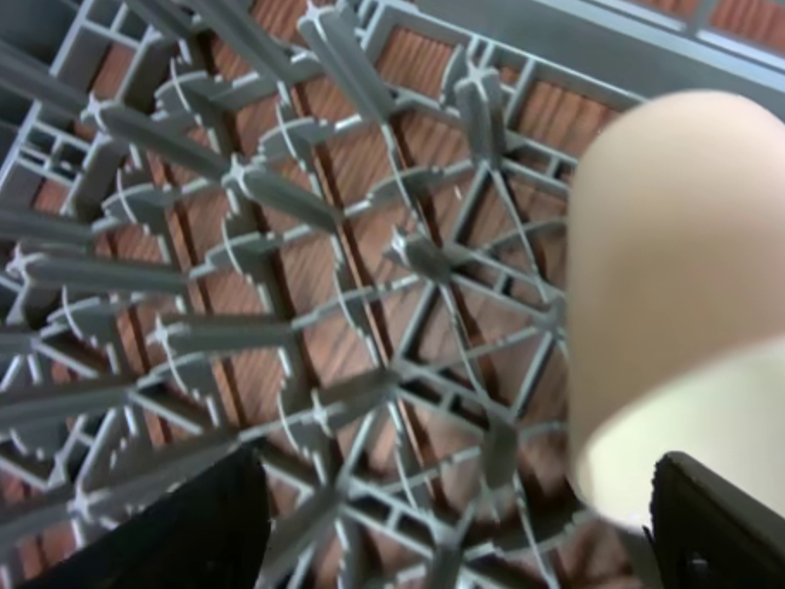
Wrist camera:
Guess how far the white cup at column 739, row 278 is from the lens.
Answer:
Around 9.0 cm
lateral/vertical alignment correction for the white cup at column 739, row 278
Answer:
Right: 4.5 cm, up: 3.3 cm
sideways move needed to align with the grey dish rack at column 256, row 227?
Answer:
Left: 9.0 cm
